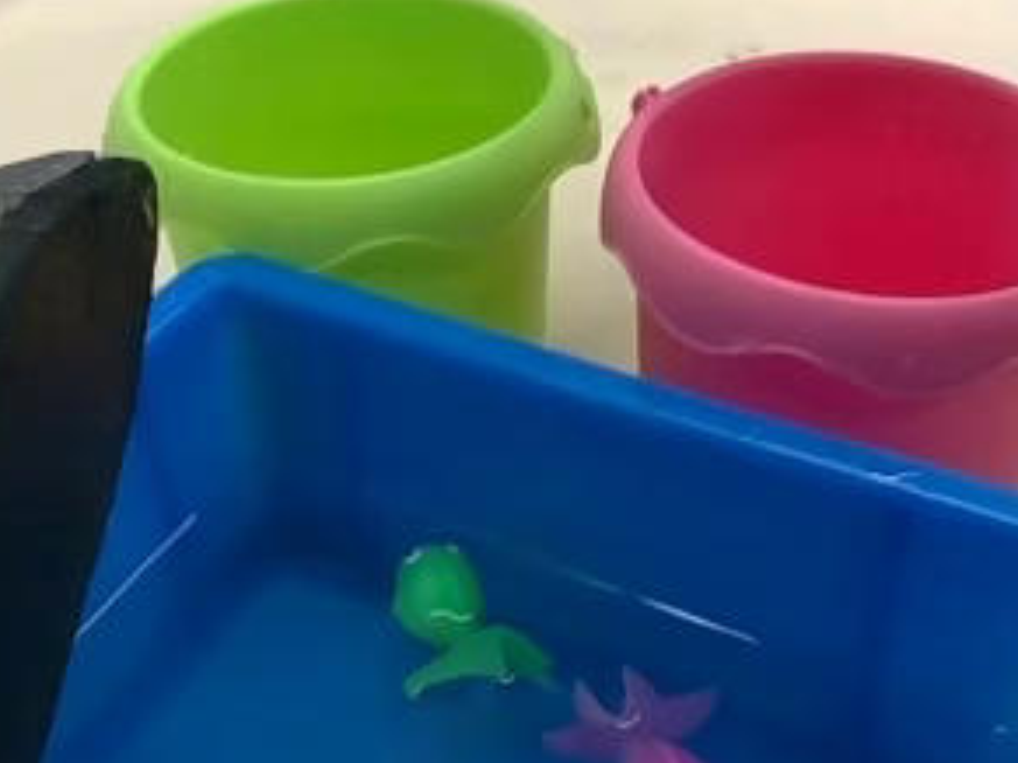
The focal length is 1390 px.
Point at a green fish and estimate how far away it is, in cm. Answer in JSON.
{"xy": [439, 589], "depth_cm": 27.4}
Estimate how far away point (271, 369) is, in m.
0.280
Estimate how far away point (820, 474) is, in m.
0.227
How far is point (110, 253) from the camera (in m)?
0.086
